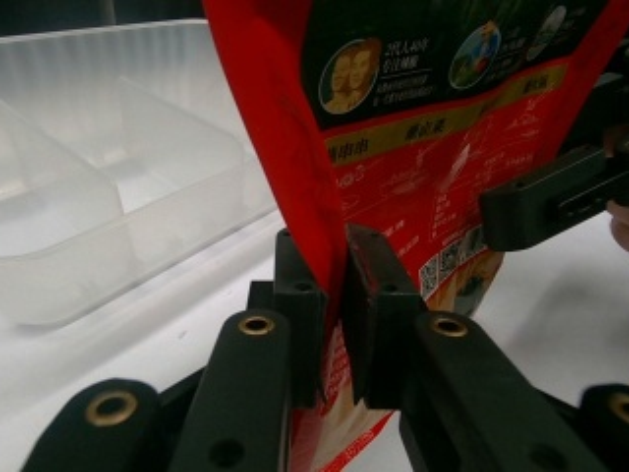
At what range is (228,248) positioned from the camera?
0.257 m

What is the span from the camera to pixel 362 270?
0.274 ft

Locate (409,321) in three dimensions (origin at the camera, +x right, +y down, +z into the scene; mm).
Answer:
(17, 15, 76)

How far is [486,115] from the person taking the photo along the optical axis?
0.438ft

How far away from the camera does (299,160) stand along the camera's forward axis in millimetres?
75

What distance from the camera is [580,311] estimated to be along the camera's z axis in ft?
0.853

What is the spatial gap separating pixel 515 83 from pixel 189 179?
20.3 cm

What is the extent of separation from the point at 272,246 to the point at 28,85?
0.180 meters

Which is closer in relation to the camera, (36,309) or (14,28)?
(36,309)

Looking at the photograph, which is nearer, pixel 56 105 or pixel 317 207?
pixel 317 207

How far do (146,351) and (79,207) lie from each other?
9.1 centimetres

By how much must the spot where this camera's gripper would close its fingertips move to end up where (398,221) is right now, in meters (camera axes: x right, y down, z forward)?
(0.023, -0.012, 0.017)

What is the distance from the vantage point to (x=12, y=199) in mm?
262

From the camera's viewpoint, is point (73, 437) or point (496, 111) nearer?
point (73, 437)

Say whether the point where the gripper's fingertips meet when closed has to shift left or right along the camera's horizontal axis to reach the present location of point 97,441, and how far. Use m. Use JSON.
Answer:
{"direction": "left", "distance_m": 0.028}

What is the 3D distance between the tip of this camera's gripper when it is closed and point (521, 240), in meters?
0.074

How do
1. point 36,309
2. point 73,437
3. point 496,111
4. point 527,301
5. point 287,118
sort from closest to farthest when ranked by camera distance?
point 73,437 < point 287,118 < point 496,111 < point 36,309 < point 527,301

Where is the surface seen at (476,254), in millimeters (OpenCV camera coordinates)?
(64, 7, 173)

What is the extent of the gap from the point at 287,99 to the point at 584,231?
336mm

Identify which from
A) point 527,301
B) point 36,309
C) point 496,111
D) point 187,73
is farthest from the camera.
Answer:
point 187,73

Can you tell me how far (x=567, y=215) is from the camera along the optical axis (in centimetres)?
14.6

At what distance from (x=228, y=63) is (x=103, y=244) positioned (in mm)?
152

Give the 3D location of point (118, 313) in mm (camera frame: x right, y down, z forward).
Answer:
(-98, 39, 206)

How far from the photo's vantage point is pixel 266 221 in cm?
28.6

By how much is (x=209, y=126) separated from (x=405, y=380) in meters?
0.204

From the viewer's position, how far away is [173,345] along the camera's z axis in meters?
0.197

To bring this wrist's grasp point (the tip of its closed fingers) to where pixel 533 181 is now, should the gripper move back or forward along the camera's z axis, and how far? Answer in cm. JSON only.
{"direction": "forward", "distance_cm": 2.5}
